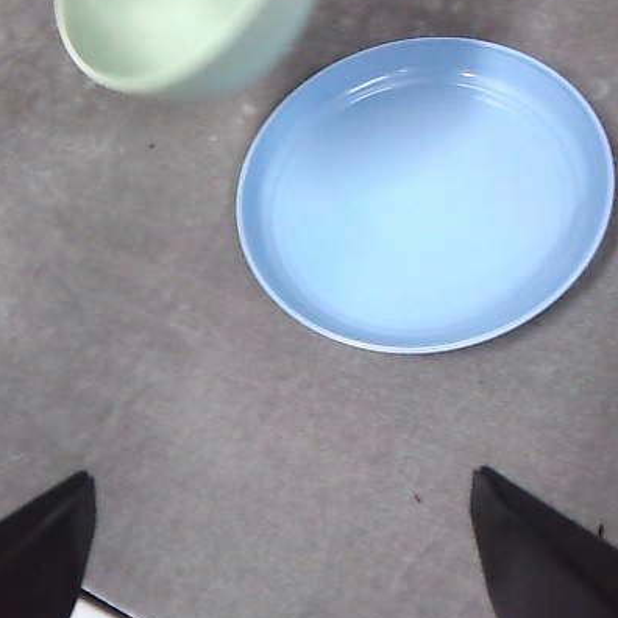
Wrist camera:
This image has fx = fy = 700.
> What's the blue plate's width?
199 mm.
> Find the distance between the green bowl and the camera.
394 mm.
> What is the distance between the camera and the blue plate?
400 mm.
